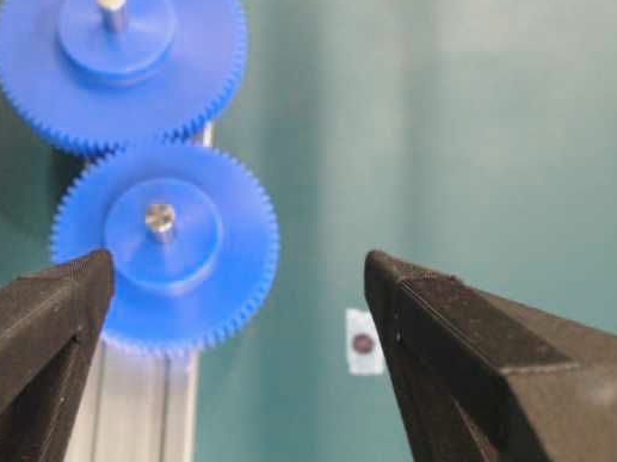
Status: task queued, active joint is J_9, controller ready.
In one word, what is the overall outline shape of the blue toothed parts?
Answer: Round
What's the camera depth reading for the shaft at pixel (159, 217), in m?
Answer: 0.303
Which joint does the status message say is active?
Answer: The active joint is J_9.
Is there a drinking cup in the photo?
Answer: No, there isn't one.
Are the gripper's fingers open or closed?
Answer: The gripper's fingers are open, with a gap between them.
Pixel (442, 172) — depth, in m?
Answer: 0.405
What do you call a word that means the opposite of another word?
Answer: A word that means the opposite of another is called an antonym.
